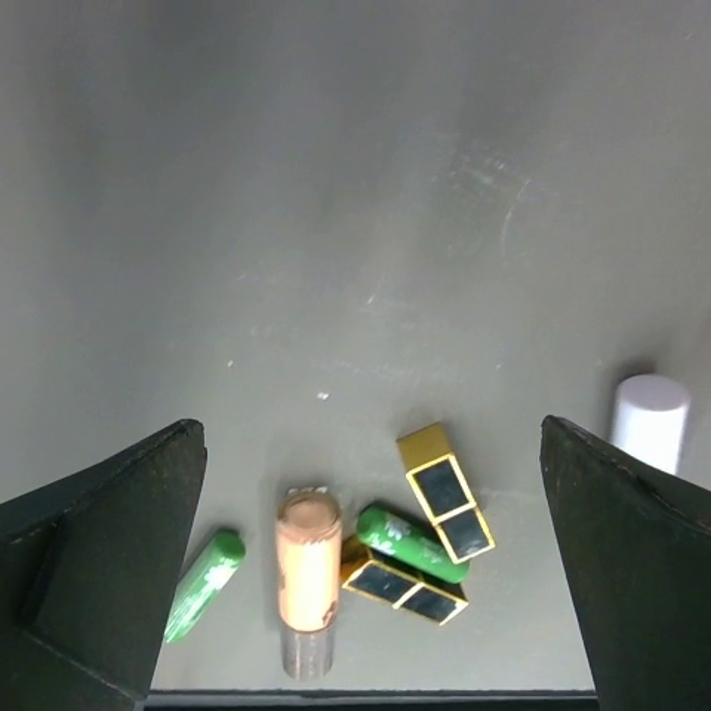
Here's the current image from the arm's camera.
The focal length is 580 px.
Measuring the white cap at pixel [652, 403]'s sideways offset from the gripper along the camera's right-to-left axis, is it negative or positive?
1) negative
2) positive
1)
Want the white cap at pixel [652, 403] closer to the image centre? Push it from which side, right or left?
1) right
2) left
1)
